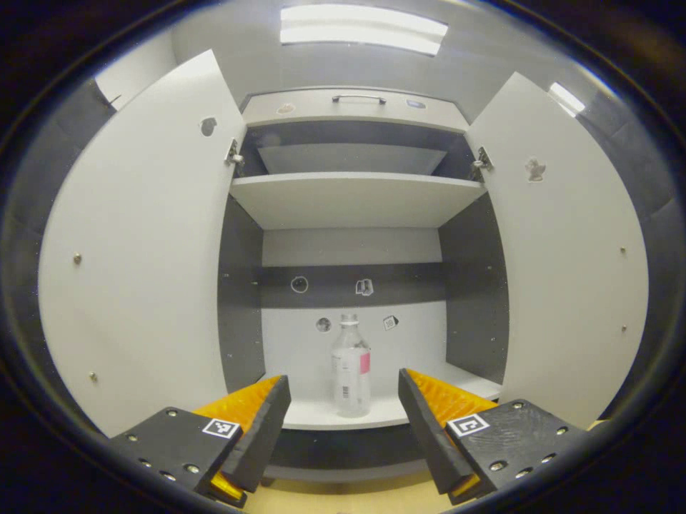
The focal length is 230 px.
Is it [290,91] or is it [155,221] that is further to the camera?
[290,91]

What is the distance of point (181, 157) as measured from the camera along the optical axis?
19.1 cm

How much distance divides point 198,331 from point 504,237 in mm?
516

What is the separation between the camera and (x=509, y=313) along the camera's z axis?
32.0cm

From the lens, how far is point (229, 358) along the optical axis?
32.3cm

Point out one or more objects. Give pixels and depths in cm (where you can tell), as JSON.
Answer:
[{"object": "clear plastic bottle", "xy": [351, 370]}, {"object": "drawer", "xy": [354, 107], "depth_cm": 39.4}]

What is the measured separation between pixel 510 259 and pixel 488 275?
0.09 metres

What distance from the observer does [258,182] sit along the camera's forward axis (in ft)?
1.21

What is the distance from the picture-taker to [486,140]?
1.097ft

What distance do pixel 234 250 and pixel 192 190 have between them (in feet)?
0.64

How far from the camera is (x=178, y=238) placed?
0.684 feet

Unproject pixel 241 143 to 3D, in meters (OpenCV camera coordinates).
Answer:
(-0.197, -0.255, 0.367)

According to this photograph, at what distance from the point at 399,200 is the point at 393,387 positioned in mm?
490

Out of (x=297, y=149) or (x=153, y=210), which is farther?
(x=297, y=149)

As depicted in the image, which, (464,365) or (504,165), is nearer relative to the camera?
(504,165)

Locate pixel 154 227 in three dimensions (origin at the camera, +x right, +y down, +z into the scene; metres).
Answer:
(-0.183, -0.034, 0.166)

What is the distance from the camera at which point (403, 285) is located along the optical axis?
606 millimetres

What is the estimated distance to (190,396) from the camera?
0.570 ft
